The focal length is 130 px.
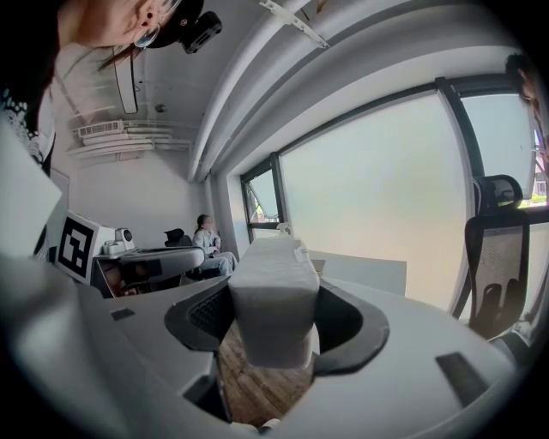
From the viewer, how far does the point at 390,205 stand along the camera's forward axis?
71.1 centimetres

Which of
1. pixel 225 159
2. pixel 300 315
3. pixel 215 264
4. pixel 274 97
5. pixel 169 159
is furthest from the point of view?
pixel 169 159

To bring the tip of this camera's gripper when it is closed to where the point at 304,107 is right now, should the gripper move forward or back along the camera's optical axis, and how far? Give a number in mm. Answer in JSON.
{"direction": "forward", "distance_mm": 594}

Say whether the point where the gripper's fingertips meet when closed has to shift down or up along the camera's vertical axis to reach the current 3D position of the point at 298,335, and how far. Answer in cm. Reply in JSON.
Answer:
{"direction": "down", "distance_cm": 3.1}

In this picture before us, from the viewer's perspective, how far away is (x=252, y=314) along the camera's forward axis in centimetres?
6.8

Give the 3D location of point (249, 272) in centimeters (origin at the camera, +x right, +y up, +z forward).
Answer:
(-1.8, -3.6, 7.9)

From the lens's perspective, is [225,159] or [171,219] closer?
[225,159]

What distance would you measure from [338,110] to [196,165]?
75.45 inches

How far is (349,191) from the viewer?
927 mm

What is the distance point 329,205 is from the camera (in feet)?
3.56

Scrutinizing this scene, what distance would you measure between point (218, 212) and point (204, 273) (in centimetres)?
135.9

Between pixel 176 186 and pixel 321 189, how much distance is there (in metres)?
2.65

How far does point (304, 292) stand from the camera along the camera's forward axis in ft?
0.21

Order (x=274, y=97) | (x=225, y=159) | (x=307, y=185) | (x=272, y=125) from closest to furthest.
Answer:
(x=274, y=97) < (x=272, y=125) < (x=307, y=185) < (x=225, y=159)

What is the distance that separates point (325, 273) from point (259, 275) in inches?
24.07

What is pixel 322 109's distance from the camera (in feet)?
2.28

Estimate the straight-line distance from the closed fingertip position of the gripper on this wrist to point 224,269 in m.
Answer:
1.69

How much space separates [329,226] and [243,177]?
1549mm

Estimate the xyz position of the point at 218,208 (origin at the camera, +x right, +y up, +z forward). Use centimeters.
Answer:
(-118.4, 15.6, 246.7)

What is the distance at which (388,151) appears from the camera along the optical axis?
647mm

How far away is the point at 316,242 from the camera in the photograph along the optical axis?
127.5 cm

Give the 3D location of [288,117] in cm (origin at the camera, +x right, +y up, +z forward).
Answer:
(8.4, 73.0, 82.1)

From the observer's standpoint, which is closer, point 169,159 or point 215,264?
point 215,264

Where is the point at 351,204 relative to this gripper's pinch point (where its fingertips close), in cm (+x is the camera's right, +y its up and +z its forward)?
(59.0, 14.8, 83.1)

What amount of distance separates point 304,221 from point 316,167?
554mm

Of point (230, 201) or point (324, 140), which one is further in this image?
point (230, 201)

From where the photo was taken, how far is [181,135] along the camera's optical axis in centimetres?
196.4
